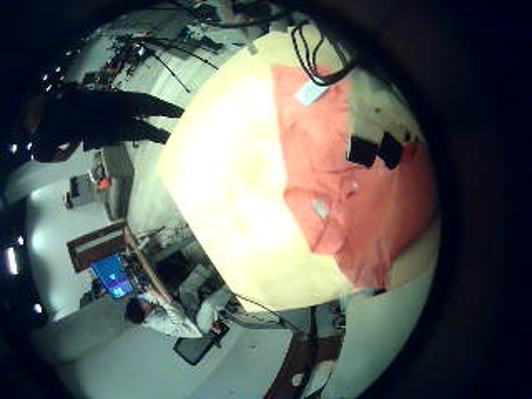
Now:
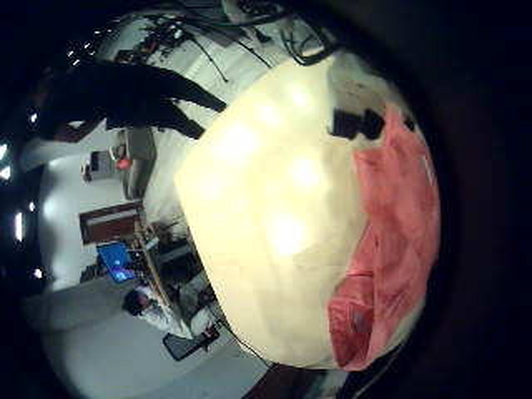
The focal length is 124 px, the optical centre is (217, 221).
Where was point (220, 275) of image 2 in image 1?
[205, 227]
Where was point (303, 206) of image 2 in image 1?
[239, 145]
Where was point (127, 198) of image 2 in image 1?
[111, 220]
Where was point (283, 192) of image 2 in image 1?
[227, 142]
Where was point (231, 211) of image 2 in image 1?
[202, 169]
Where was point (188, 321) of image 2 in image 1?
[194, 319]
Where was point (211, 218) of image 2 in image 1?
[190, 181]
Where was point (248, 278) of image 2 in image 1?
[224, 214]
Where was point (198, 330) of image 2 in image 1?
[206, 325]
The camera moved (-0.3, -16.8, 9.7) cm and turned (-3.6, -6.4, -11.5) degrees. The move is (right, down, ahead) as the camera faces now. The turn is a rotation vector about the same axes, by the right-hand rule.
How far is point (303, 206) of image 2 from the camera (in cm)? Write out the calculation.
In image 1: (239, 145)
Lens distortion: too large to triangulate
Depth by eye ≈ 16.1 cm
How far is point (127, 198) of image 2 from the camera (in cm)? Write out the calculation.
In image 1: (111, 220)
Lens distortion: too large to triangulate
Depth by eye ≈ 338.6 cm
